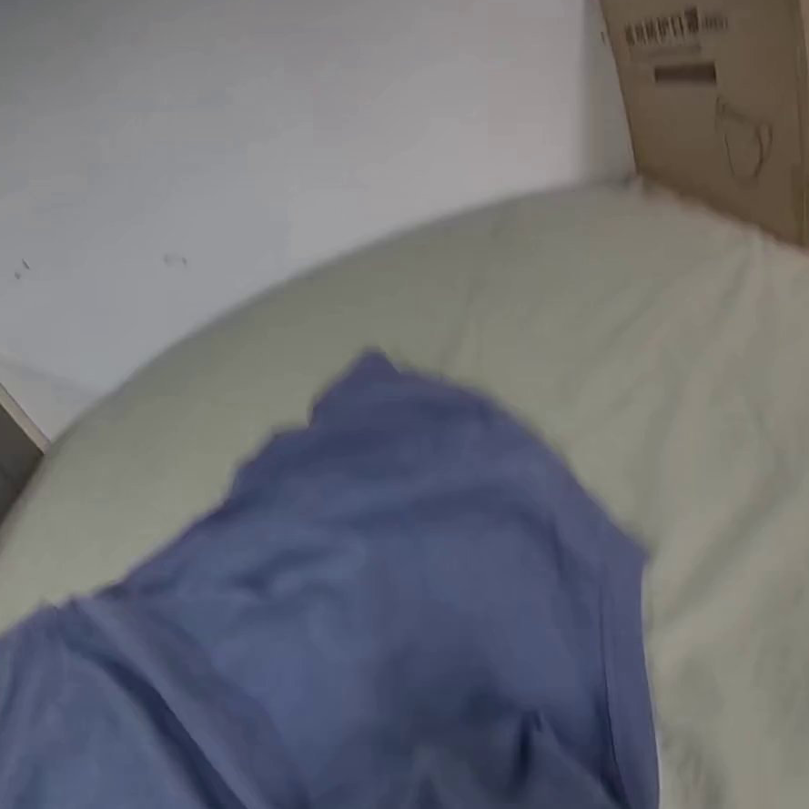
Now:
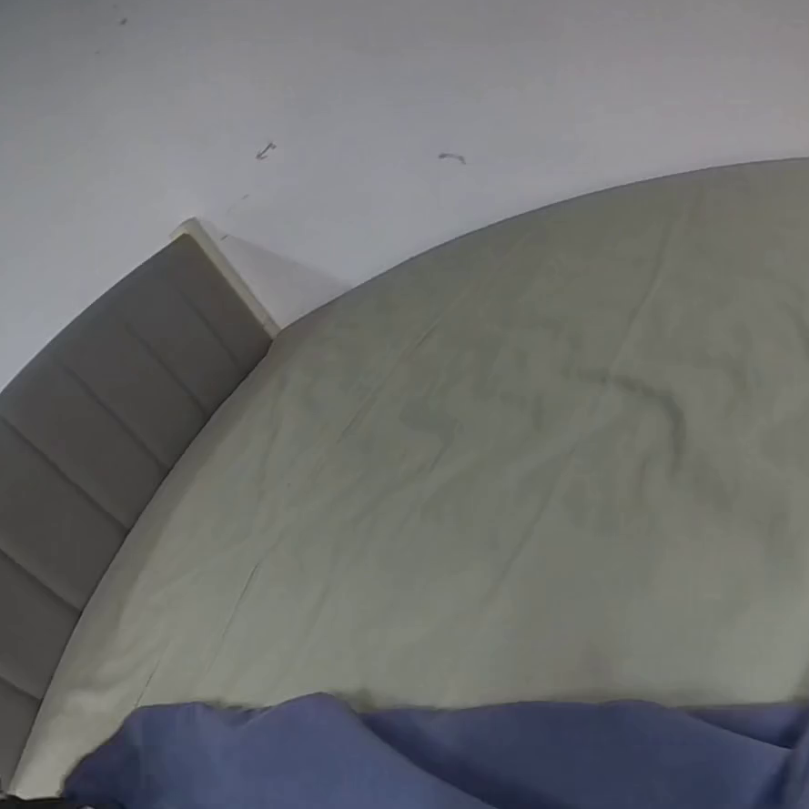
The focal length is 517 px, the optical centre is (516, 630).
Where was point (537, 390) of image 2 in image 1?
[177, 497]
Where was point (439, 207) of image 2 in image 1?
[170, 308]
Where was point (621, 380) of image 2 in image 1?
[228, 478]
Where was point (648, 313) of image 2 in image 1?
[270, 405]
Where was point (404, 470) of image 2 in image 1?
[91, 583]
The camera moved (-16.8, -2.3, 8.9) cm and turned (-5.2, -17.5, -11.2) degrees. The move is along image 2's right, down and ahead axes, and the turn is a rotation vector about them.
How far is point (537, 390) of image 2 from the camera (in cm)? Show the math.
In image 1: (177, 497)
Lens distortion: too large to triangulate
Depth ≈ 38.1 cm
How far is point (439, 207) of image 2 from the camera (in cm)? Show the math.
In image 1: (170, 308)
Lens distortion: too large to triangulate
Depth ≈ 79.3 cm
